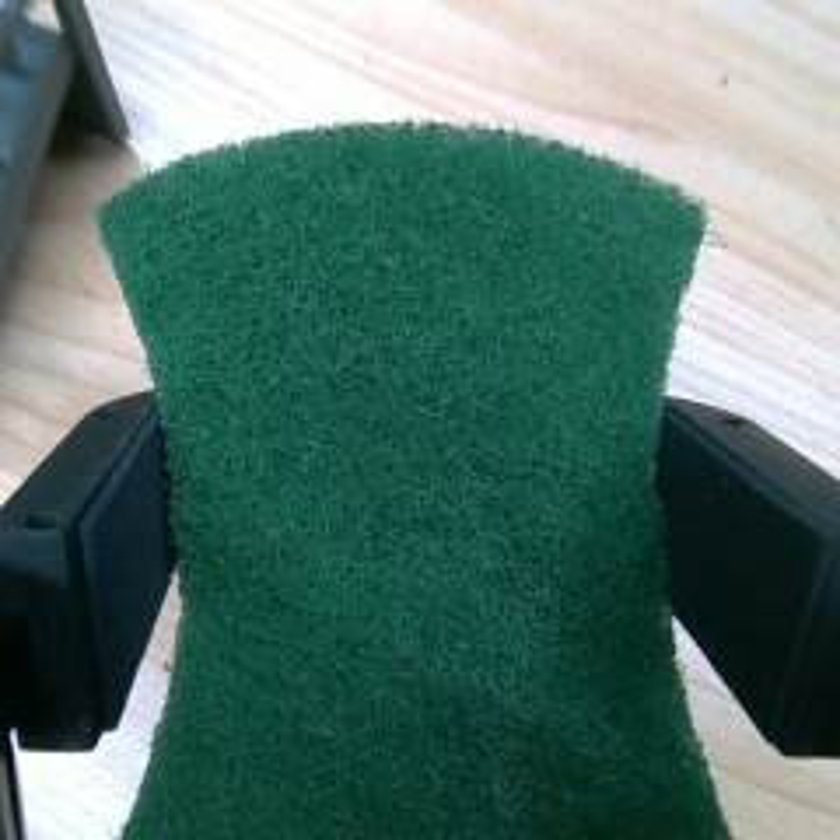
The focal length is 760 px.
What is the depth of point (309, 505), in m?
0.082
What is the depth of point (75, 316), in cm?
18.1
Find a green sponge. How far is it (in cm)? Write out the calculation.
Location: (404, 285)
Edge pixels: (171, 493), (651, 477)
Span in the image = √((651 - 171)² + (493 - 477)²) = 480 px
Real span ≈ 5.5 cm
Distance = focal length × real span / span in the image = 760 × 5.5 / 480 = 8.7 cm
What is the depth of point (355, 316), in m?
0.080
